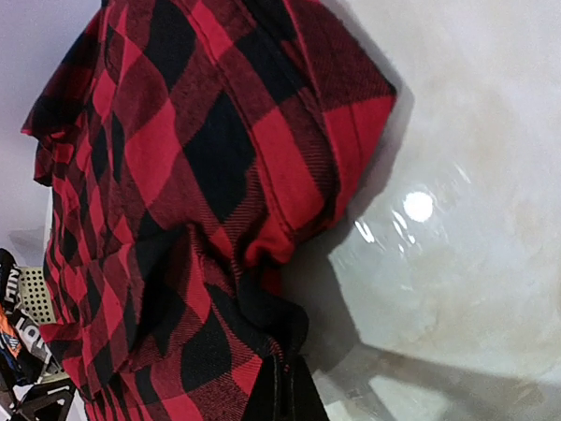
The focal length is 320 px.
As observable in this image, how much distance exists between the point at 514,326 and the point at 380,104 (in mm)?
70

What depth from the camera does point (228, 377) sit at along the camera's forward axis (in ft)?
0.367

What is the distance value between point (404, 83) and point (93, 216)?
288mm

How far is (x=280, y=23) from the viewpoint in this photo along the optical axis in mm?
98

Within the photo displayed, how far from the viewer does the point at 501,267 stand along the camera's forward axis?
0.066 m

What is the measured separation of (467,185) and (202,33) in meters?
0.114

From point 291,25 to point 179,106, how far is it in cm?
6.1

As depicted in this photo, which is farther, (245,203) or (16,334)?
(16,334)

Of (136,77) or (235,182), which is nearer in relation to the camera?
(235,182)

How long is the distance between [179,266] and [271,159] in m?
0.077

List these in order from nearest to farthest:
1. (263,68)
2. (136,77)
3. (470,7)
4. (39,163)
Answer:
1. (470,7)
2. (263,68)
3. (136,77)
4. (39,163)

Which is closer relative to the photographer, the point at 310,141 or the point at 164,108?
the point at 310,141

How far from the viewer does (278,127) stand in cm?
9.2

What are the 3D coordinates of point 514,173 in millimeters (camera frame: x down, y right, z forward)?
(-9, 58, 63)

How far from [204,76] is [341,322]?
10.5 cm

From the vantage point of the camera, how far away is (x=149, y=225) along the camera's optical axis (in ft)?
0.491

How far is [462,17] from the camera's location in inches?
2.66

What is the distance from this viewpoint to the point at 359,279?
95 mm

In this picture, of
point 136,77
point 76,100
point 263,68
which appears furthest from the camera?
point 76,100

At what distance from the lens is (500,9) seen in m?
0.060

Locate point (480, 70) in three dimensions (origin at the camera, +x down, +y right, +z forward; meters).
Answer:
(-0.036, 0.052, 0.067)

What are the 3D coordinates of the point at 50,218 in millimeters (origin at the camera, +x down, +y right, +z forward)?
(19, -481, 550)

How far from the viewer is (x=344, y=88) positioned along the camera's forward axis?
8.0 cm
